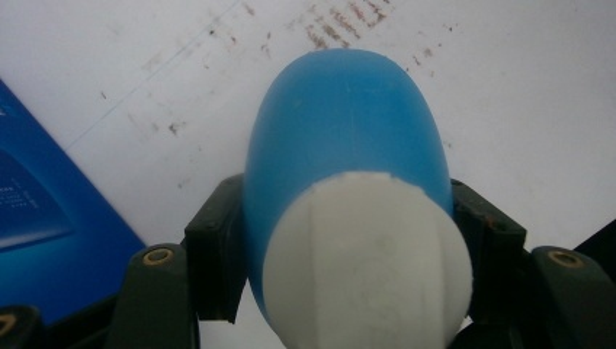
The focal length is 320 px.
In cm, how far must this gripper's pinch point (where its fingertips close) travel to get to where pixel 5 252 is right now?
16.1

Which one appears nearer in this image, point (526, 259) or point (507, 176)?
point (526, 259)

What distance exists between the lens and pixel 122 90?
9.17 inches

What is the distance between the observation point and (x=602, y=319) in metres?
0.051

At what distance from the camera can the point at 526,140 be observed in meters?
0.231

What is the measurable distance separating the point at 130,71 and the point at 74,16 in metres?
0.056

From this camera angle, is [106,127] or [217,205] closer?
[217,205]

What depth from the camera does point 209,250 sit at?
0.072 meters

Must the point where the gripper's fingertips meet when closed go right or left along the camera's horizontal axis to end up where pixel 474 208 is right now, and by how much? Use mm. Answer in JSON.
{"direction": "right", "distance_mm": 34}

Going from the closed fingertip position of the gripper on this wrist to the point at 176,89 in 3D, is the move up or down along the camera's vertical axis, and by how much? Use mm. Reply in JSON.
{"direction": "up", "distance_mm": 71}

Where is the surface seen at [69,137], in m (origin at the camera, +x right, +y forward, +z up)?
(-0.181, 0.236, 0.028)

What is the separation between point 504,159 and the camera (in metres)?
0.233

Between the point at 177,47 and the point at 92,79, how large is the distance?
6.9 centimetres

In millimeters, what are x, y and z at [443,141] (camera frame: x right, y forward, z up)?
(100, 233, 25)

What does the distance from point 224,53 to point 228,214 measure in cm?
18.5

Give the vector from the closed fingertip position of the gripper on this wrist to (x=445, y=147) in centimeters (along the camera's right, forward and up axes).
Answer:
(9.2, 12.0, 2.8)

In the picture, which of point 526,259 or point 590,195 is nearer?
point 526,259

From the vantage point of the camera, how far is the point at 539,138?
0.758ft

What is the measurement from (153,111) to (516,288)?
0.792 feet

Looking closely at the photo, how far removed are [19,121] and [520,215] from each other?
0.368m

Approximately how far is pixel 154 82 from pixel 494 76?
0.249m

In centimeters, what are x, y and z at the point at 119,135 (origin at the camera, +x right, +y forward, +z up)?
(-14.2, 23.6, 2.9)

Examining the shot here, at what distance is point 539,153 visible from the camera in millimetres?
232

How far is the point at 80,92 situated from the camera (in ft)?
0.767

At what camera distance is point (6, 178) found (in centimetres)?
17.7

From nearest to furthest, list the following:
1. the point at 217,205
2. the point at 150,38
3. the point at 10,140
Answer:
1. the point at 217,205
2. the point at 10,140
3. the point at 150,38

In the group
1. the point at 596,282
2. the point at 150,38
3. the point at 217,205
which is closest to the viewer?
the point at 596,282
